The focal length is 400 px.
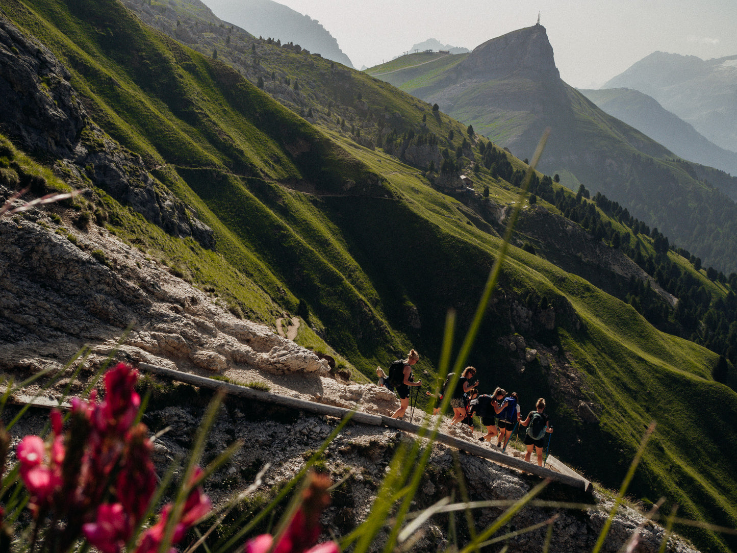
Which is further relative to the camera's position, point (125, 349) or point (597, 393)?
point (597, 393)

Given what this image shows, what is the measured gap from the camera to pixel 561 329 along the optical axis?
7531cm

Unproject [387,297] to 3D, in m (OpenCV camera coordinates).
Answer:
(3.61, 3.84, 75.00)

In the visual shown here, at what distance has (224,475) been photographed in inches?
367

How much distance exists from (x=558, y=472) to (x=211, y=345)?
1247 centimetres

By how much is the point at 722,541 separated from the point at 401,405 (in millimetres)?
66700

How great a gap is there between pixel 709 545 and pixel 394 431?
6334cm

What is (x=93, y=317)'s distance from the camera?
13047 mm

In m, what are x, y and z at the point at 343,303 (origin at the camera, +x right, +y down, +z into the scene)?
(-4.10, 4.48, 66.12)

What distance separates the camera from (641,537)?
11.2 m

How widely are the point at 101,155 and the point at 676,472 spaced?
84.1 meters

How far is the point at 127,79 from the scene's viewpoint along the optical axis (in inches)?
2972

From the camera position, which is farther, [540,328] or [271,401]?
[540,328]

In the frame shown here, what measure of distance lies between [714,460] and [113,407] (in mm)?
93556

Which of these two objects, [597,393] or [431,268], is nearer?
[597,393]

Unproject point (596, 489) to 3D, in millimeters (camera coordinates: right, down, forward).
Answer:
(7220, 6728, 12734)

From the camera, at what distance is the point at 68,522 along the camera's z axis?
1159 millimetres

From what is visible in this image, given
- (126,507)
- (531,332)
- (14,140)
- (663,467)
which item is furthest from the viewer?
(531,332)

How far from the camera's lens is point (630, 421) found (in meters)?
66.2

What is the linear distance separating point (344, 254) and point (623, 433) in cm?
5439

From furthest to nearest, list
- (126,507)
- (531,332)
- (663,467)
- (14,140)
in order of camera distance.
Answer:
(531,332) → (663,467) → (14,140) → (126,507)

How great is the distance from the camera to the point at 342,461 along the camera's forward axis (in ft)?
35.3

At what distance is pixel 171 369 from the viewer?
37.8 ft
